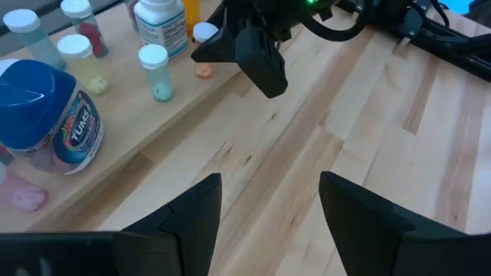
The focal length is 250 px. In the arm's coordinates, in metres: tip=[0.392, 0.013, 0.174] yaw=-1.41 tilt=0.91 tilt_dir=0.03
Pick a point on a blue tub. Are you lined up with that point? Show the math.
Blue tub: pixel (46, 115)
Where the gripper would land if it went straight down: (229, 246)
Error right in the picture ≈ -0.143 m
Error up in the picture ≈ 0.064 m
Picture right, in the arm's axes = (cos(yaw), sin(yaw)) = (cos(-1.41), sin(-1.41)) = (0.160, -0.987)
Picture up, in the arm's axes = (-sin(yaw), cos(yaw)) = (0.987, 0.160)
Move = error right × picture right + error up × picture up = -0.143 × (0.160, -0.987) + 0.064 × (0.987, 0.160) = (0.040, 0.151) m
Target = tip + move = (0.392, 0.013) + (0.040, 0.151) = (0.432, 0.164) m
Distance to move = √(0.040² + 0.151²) = 0.156 m
Lined up (within 0.02 m)? 0.156 ≥ 0.02, so no
